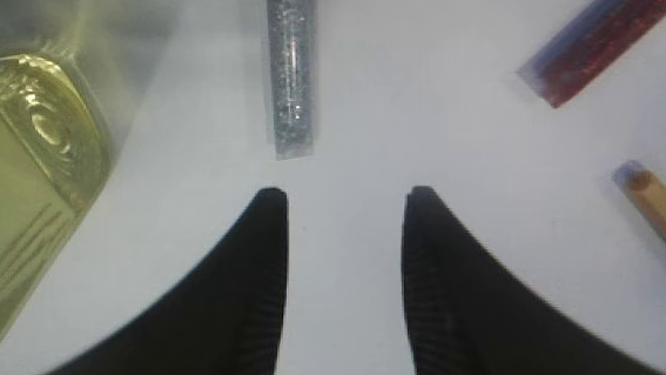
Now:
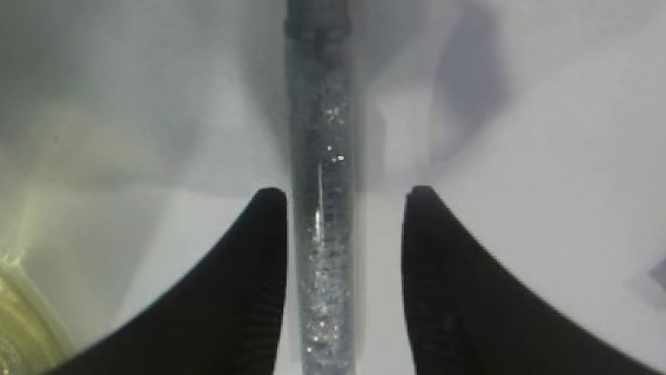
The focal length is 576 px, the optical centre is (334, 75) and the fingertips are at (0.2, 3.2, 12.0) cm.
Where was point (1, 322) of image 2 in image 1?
[63, 101]
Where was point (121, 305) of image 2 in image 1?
[143, 100]
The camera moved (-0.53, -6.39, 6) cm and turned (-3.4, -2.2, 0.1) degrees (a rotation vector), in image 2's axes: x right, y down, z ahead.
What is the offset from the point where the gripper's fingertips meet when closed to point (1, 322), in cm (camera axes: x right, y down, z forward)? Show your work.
Match in image 1: (63, 101)
Lens distortion: small
With the camera's turn undone = (63, 101) rotated by (3.4, 2.2, -0.1) degrees = (90, 67)
Parallax in y = 67 - 322 = -255 px
Pixels from centre = 67 - 75 = -8 px
Depth = (focal length * move down - pixels from centre * move ahead) / parallax = (576 * (-6.39) - (-8) * 6) / (-255) = (-3680.64 - (-48)) / (-255) = -3632.64 / (-255) = 14.2 cm
Right of the camera = (x - centre x) * depth / focal length = (1 - 334) * 14.2 / 576 = -8.2 cm
Down from the camera = (y - centre y) * depth / focal length = (322 - 75) * 14.2 / 576 = 6.1 cm
From the fingertips = (right, down, depth) - fingertips = (-8.2, 6.1, 14.2) - (0.2, 3.2, 12.0) = (-8.4, 2.9, 2.2) cm
Between the fingers? no
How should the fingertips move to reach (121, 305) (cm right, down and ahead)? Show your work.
Match in image 1: (143, 100)
Lens distortion: small
With the camera's turn undone = (143, 100) rotated by (3.4, 2.2, -0.1) degrees = (167, 66)
Parallax in y = 66 - 305 = -239 px
Pixels from centre = 66 - 75 = -9 px
Depth = (focal length * move down - pixels from centre * move ahead) / parallax = (576 * (-6.39) - (-9) * 6) / (-239) = (-3680.64 - (-54)) / (-239) = -3626.64 / (-239) = 15.2 cm
Right of the camera = (x - centre x) * depth / focal length = (121 - 334) * 15.2 / 576 = -5.6 cm
Down from the camera = (y - centre y) * depth / focal length = (305 - 75) * 15.2 / 576 = 6.1 cm
From the fingertips = (right, down, depth) - fingertips = (-5.6, 6.1, 15.2) - (0.2, 3.2, 12.0) = (-5.8, 2.9, 3.2) cm
Between the fingers? no
